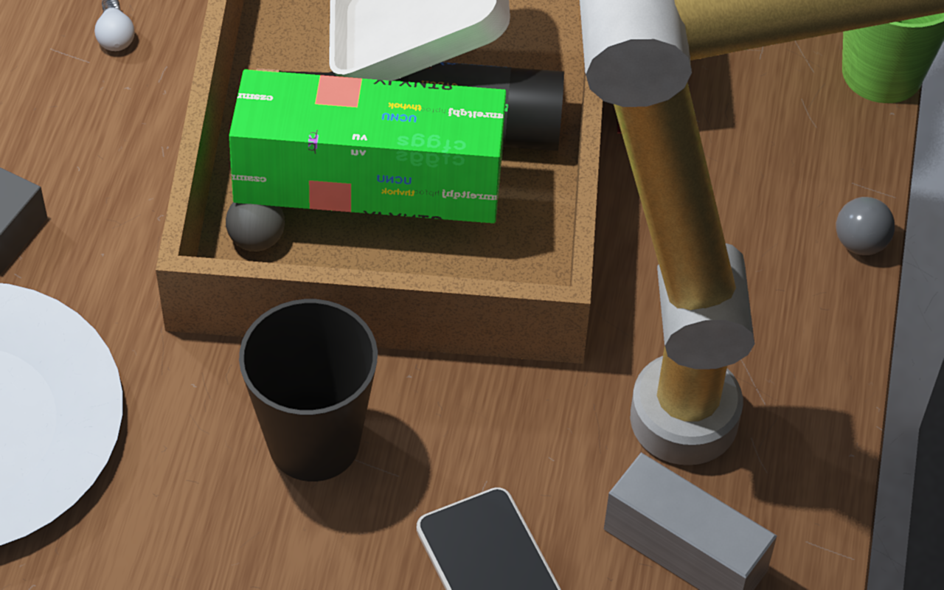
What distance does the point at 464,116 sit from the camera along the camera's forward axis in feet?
5.32

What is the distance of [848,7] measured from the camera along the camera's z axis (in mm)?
1284

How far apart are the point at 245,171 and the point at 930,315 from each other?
1229 millimetres

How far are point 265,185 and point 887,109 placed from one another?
0.49m

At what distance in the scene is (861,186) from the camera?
1726 mm

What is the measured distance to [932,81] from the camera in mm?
2838

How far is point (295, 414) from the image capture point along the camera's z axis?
147.2cm

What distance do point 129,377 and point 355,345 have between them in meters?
0.18

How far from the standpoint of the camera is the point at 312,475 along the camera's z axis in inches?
61.36

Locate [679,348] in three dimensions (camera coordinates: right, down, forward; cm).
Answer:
(13.3, 3.4, 147.0)

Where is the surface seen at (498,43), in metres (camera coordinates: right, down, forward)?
(0.021, -0.197, 1.796)

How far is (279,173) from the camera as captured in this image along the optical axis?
5.322 ft

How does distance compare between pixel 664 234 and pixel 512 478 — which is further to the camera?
pixel 512 478

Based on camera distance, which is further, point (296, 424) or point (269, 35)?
point (269, 35)

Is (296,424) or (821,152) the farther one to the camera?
(821,152)

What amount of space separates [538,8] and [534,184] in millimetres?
177

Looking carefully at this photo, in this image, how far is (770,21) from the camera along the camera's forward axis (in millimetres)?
1268
